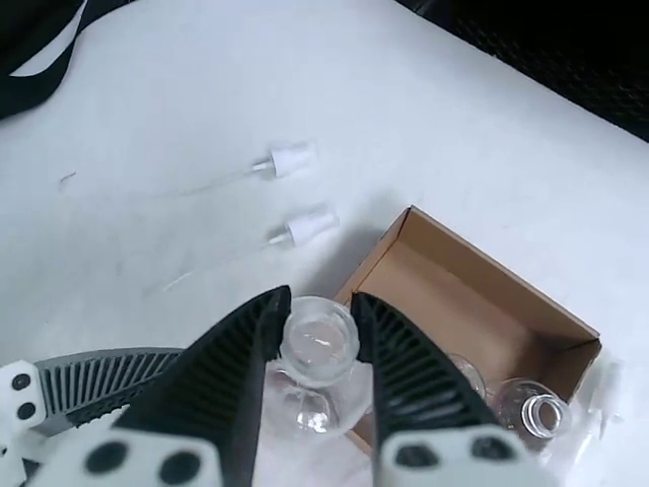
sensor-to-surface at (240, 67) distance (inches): 17.6
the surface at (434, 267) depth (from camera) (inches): 15.1
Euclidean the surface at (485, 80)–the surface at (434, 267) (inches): 8.0
